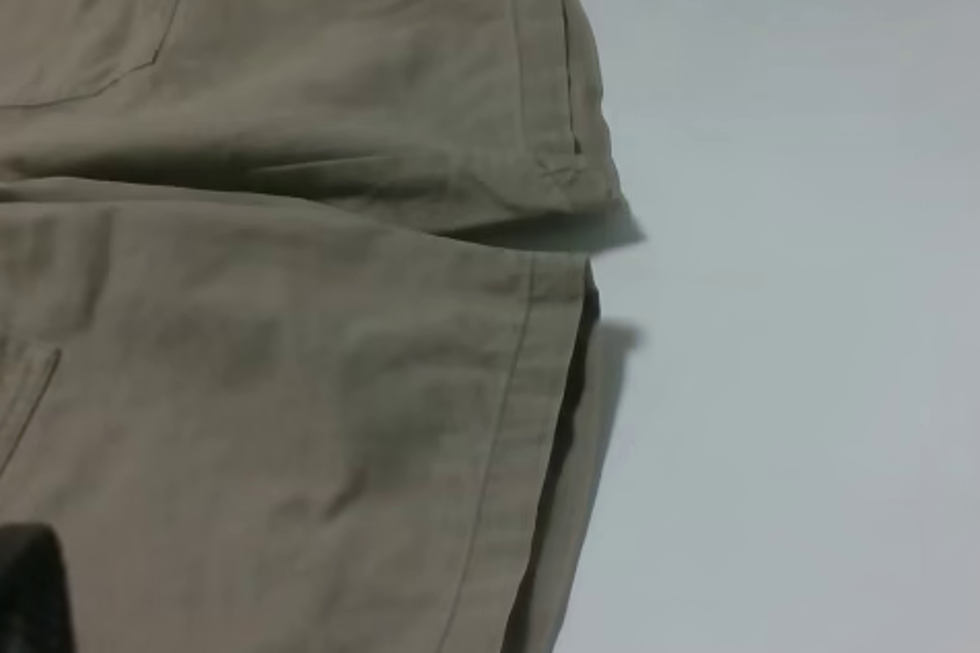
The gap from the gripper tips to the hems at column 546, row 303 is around 336 millimeters.
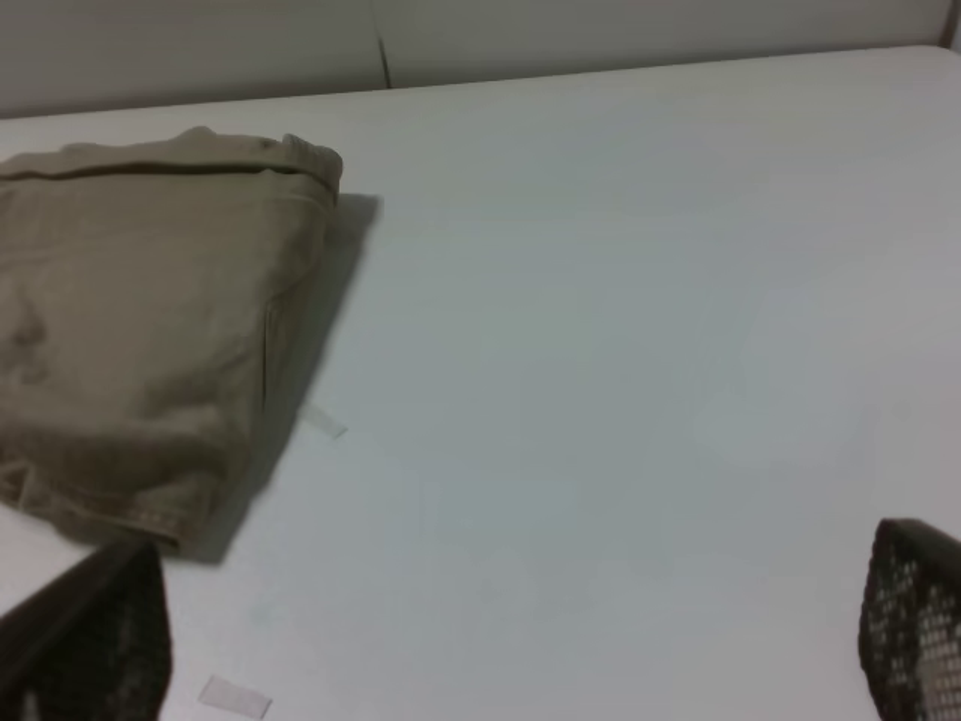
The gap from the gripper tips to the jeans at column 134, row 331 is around 392 millimeters.
